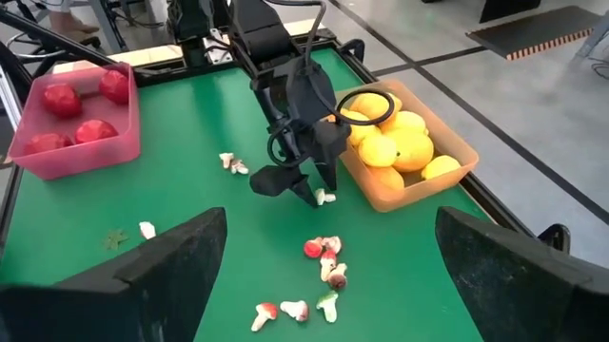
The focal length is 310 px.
- How far off is the spot at pixel (156,30) from whoever took this picture (feet)? A rough figure will do.
- about 9 feet
- Measure the spot at pixel (500,47) to the spot at pixel (77,172), straight line. Use feet. A rough figure will do.
- about 10 feet
- The spot at pixel (560,41) is how far from the camera (feet)? A rough figure will do.
- about 9 feet
- From this vantage point, how far off is the spot at pixel (500,47) (feet)? A rough figure will do.
- about 9 feet
- Depth of the spot at pixel (77,172) from the viewer (feet)? A rough figure will do.
- about 2 feet
